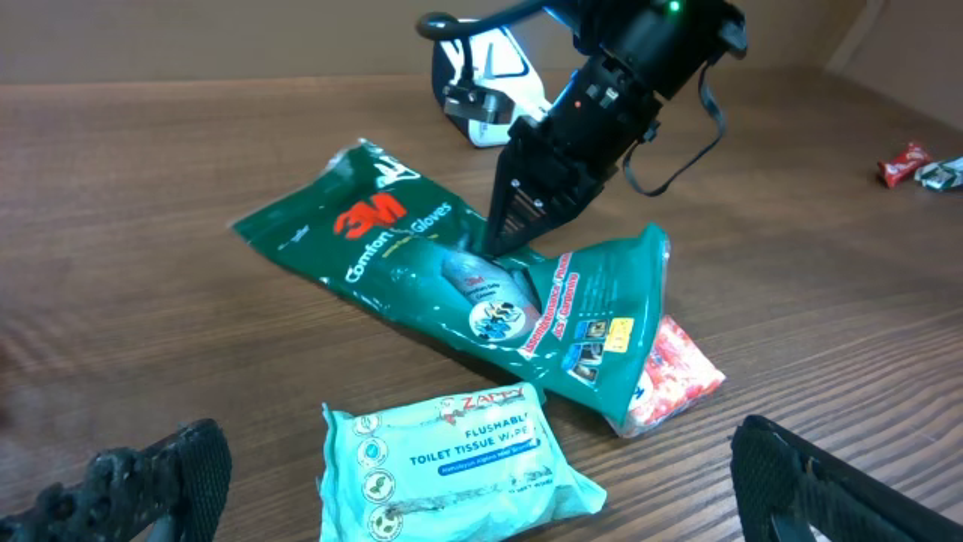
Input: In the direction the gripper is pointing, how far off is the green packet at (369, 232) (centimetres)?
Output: 26.1 cm
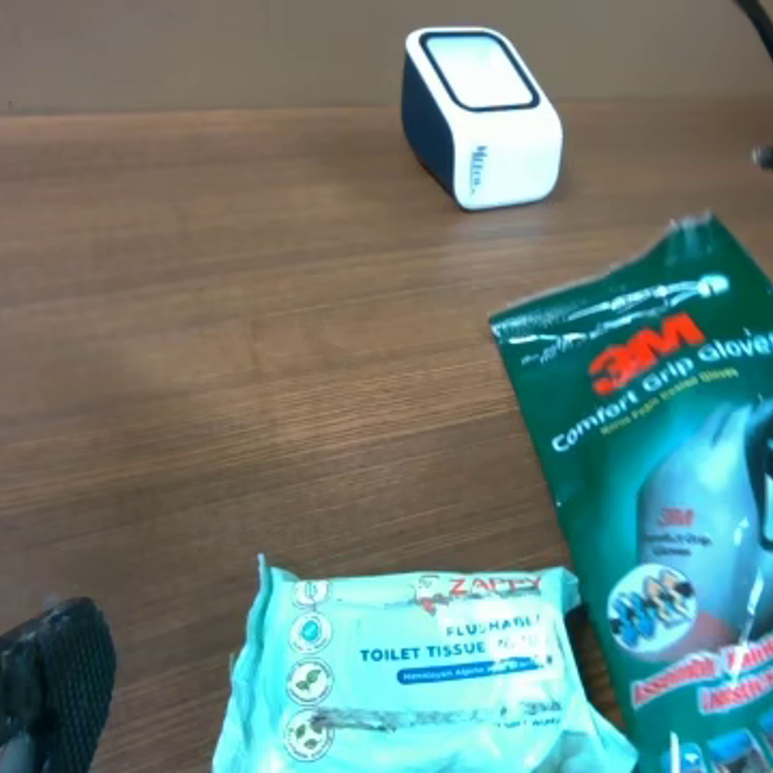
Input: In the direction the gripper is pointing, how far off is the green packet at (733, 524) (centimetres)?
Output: 13.9 cm
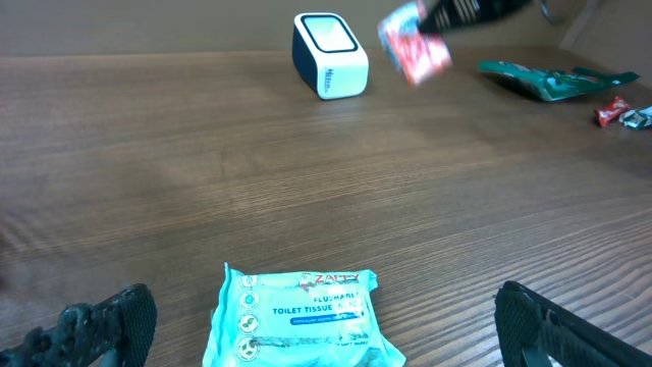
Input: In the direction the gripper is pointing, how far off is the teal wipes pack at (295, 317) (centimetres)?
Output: 8.7 cm
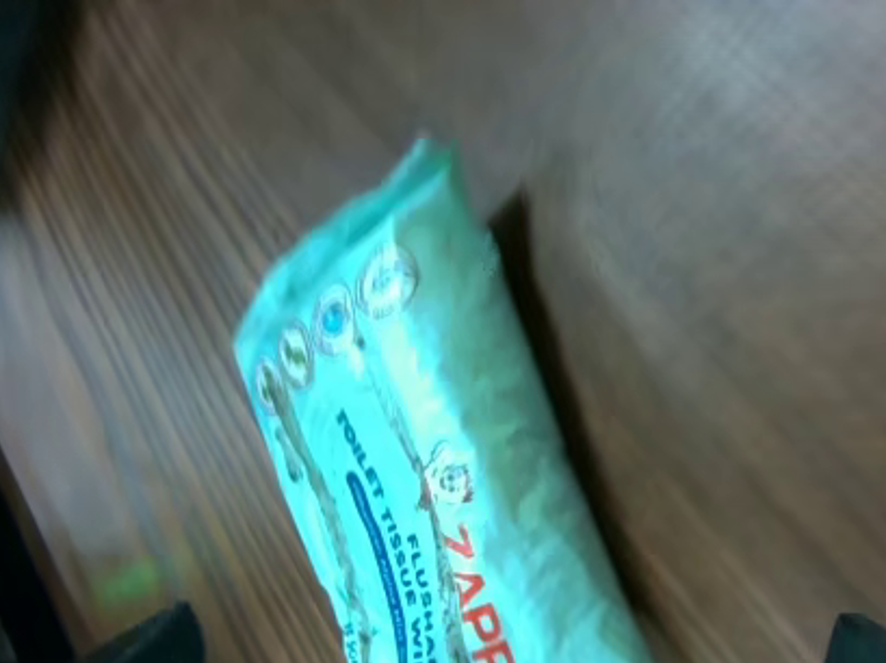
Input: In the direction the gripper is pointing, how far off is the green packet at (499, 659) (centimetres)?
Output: 1.6 cm
